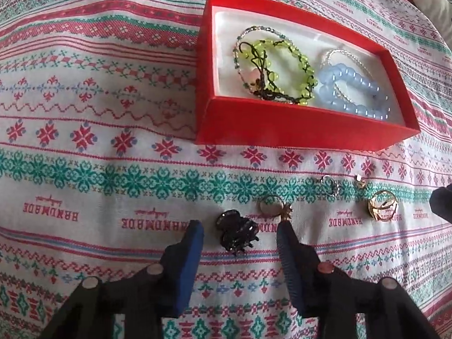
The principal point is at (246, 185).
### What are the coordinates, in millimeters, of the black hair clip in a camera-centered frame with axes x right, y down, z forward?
(0, 33, 123)

